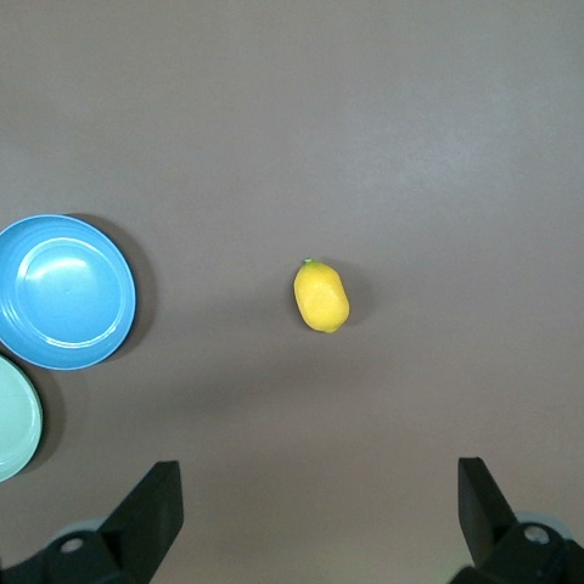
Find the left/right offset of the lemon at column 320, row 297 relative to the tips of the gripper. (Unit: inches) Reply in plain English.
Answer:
The left/right gap between the gripper fingers and the lemon at column 320, row 297 measures 0.9 inches to the left.
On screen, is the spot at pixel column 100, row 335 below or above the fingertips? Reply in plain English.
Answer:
In the picture, the spot at pixel column 100, row 335 is above the fingertips.
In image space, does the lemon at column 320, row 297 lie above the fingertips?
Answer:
Yes.
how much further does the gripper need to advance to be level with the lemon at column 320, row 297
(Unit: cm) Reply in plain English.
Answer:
Along the gripper's pointing direction, the lemon at column 320, row 297 lies ahead of the fingertips by 38.3 centimetres.
